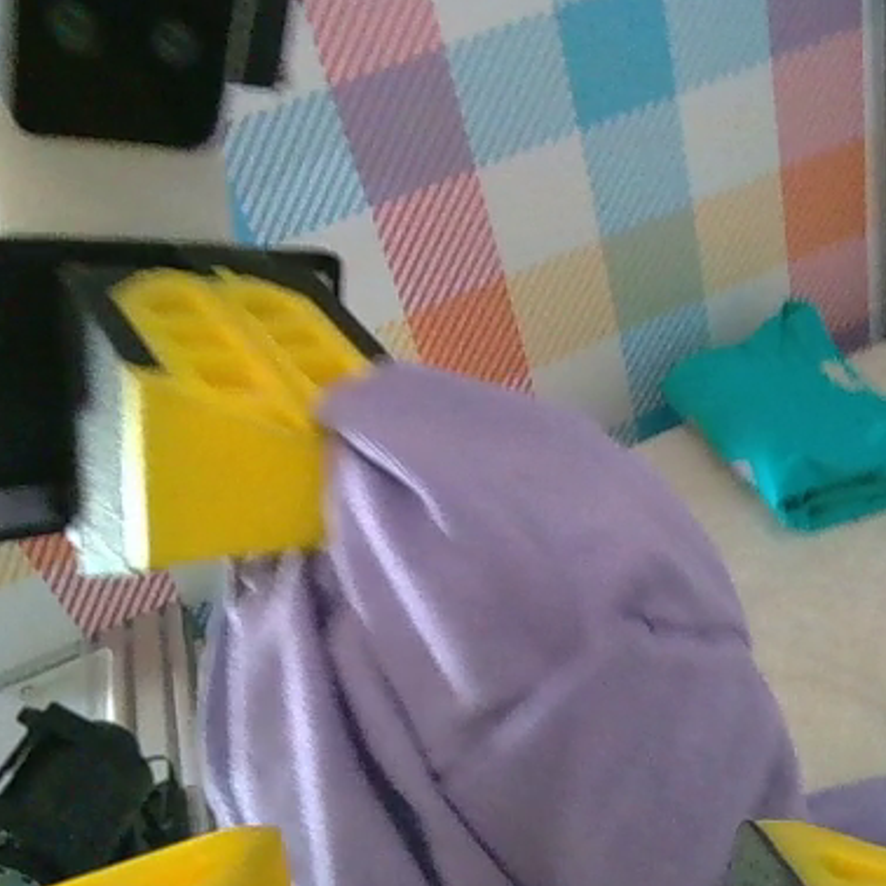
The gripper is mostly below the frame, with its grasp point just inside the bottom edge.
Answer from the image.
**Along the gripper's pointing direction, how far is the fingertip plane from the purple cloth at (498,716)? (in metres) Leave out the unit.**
0.028

